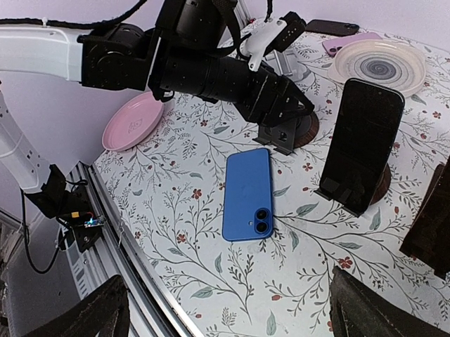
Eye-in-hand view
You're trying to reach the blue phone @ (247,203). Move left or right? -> Right, no doubt.
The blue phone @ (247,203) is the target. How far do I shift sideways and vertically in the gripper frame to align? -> Shift 1.2 inches right and 4.0 inches down.
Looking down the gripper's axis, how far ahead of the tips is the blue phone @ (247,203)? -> 8.5 inches ahead.
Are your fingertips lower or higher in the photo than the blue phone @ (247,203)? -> In the photo, the fingertips appear lower than the blue phone @ (247,203).
